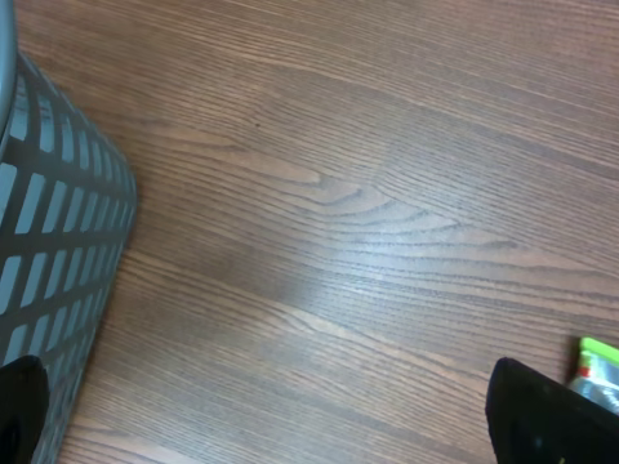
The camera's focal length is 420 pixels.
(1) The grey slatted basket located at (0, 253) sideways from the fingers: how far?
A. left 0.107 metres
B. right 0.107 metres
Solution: A
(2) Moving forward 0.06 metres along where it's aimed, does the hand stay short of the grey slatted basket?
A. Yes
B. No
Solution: A
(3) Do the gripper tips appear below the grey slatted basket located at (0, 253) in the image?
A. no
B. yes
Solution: B
